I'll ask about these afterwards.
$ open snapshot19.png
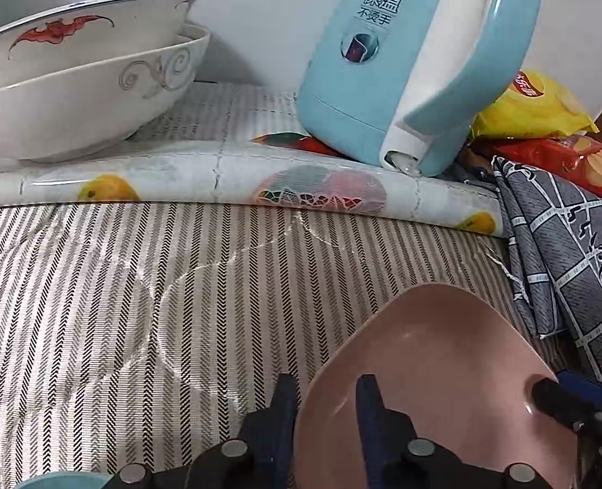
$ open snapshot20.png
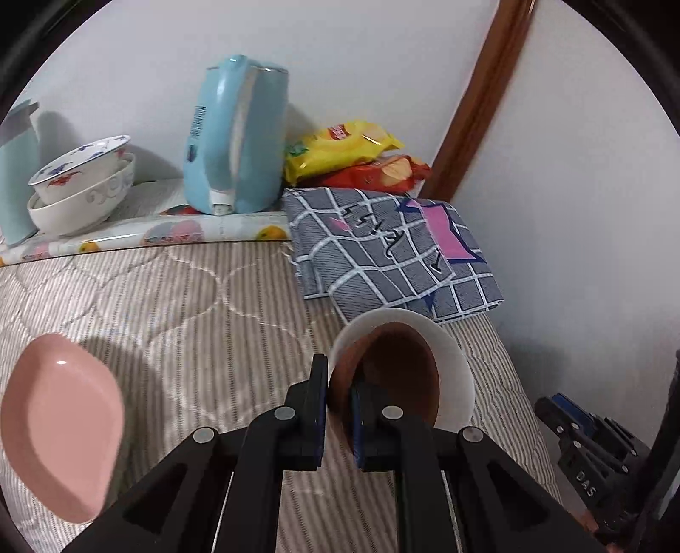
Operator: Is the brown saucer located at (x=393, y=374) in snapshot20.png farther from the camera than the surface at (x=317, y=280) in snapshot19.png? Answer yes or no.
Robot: No.
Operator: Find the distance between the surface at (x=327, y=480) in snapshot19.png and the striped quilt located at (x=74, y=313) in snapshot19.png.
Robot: About 13.3 cm.
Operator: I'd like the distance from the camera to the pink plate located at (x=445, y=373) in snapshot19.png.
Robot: About 14.5 cm.
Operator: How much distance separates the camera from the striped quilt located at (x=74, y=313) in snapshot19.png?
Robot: About 13.0 cm.
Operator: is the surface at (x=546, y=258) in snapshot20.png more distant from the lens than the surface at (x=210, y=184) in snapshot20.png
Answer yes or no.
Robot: Yes.
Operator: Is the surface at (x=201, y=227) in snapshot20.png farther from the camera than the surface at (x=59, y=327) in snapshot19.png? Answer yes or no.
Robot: Yes.
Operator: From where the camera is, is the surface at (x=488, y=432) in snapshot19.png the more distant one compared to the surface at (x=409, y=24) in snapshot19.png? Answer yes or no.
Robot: No.
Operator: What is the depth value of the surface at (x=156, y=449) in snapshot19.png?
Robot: About 10.4 cm.
